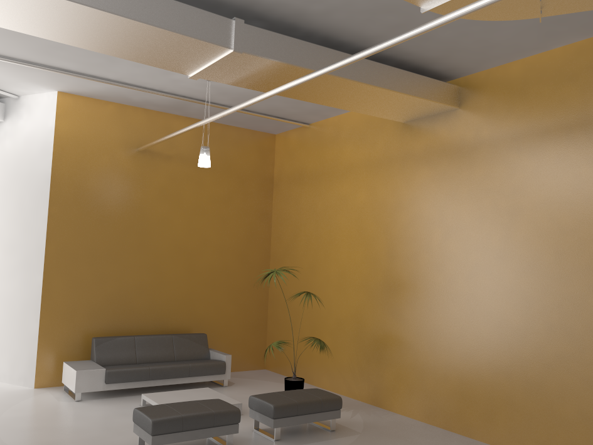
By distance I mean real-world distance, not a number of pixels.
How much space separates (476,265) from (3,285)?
703 centimetres

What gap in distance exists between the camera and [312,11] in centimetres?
553

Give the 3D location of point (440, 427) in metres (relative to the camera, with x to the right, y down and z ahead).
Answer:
(1.82, 2.60, 7.11)

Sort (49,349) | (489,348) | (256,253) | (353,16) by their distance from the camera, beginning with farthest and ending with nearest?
(256,253) > (49,349) > (489,348) > (353,16)

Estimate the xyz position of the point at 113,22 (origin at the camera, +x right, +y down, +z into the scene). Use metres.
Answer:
(-1.60, -1.75, 4.82)

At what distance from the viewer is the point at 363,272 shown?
27.9 ft

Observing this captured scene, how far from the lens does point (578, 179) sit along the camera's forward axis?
5.90 metres

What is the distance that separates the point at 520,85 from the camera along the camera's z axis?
655cm

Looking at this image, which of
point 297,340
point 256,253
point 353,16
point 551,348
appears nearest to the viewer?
point 353,16

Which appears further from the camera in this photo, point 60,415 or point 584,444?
point 60,415

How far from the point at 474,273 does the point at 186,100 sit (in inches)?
194

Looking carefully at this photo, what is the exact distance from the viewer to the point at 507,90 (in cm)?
668

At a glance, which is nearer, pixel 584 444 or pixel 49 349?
pixel 584 444

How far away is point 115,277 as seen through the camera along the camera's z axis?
29.3 ft

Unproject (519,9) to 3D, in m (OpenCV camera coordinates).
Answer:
(1.80, -1.72, 4.51)

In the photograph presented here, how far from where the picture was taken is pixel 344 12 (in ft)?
18.1

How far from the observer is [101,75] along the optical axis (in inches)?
302

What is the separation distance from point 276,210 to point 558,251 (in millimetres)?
5612

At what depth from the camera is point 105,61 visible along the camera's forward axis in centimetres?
716

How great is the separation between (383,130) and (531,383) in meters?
4.04

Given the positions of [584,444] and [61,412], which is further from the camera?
[61,412]

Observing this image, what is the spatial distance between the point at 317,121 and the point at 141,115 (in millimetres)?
3010

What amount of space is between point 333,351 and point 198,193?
11.8 ft
